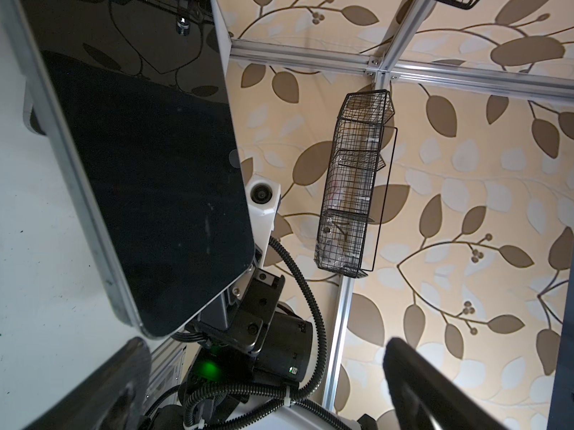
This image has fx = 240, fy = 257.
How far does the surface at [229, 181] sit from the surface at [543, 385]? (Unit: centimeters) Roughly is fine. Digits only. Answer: 93
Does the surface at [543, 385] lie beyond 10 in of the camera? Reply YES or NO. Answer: YES
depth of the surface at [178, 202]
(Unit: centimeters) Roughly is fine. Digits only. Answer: 9
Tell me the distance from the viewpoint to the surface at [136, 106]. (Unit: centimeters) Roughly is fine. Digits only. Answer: 8
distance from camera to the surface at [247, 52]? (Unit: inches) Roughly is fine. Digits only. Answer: 26
